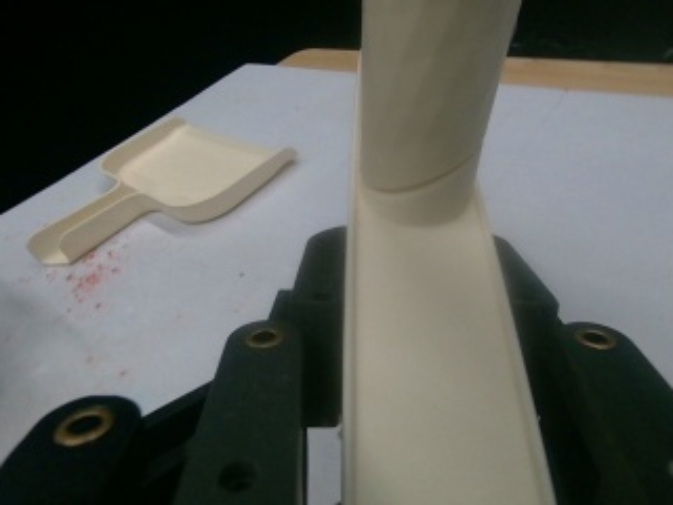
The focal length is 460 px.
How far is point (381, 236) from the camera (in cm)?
9.1
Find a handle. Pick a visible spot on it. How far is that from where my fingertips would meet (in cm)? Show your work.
Where the fingertips would meet: pixel (403, 287), depth ≈ 11.2 cm
Handle: pixel (72, 236), depth ≈ 32.5 cm
Forward = object depth - fingertip depth = 32.5 - 11.2 = 21.3 cm
Right of the fingertips ≈ -21.9 cm
Down from the fingertips ≈ -2.1 cm
Distance = sqrt(forward^2 + right^2 + down^2) = sqrt(21.3^2 + (-21.9)^2 + (-2.1)^2) = 30.6 cm
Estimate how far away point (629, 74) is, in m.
0.399
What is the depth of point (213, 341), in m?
0.248
